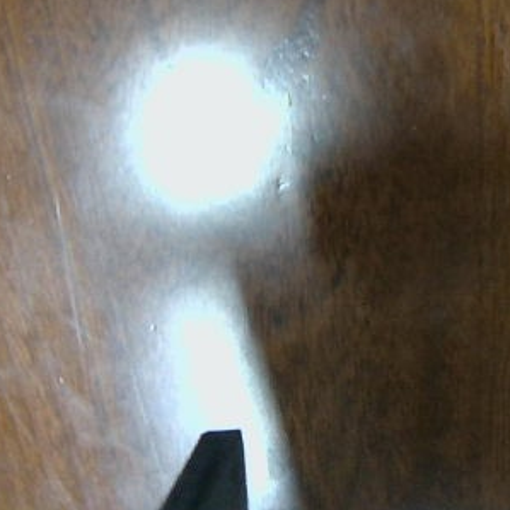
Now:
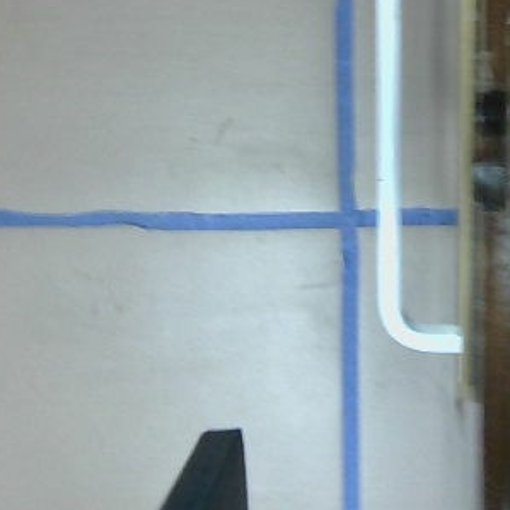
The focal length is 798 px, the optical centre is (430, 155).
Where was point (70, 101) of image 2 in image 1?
out of view
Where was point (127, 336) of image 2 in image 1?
out of view
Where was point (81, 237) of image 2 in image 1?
out of view
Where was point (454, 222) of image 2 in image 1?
hidden
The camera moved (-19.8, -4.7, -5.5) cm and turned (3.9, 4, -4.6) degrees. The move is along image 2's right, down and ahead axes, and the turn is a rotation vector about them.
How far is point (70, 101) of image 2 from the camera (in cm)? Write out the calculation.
Same point in image 1: out of view, so can't triangulate
Depth by eye ≈ 45.4 cm
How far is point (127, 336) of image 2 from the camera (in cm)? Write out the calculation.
Same point in image 1: out of view, so can't triangulate
Depth by eye ≈ 47.9 cm
